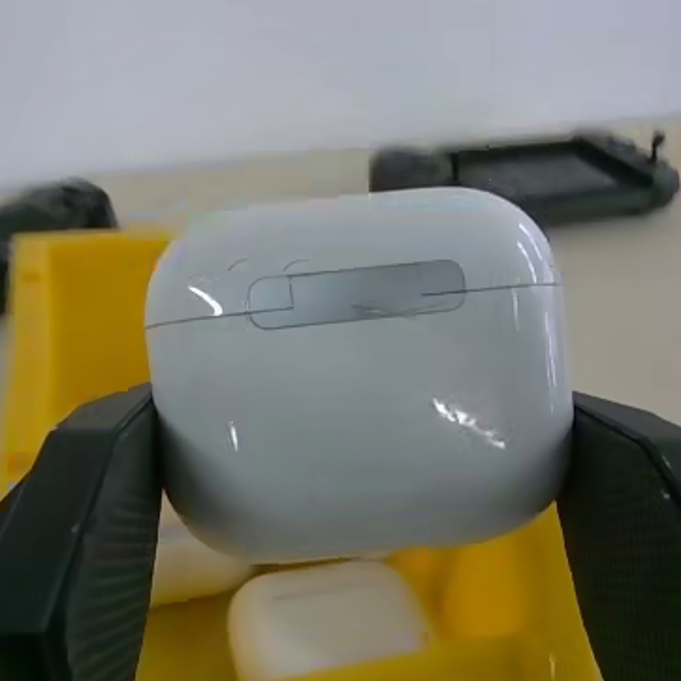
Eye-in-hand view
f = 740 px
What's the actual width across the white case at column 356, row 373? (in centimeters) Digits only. 5.1
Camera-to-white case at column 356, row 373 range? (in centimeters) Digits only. 9.0
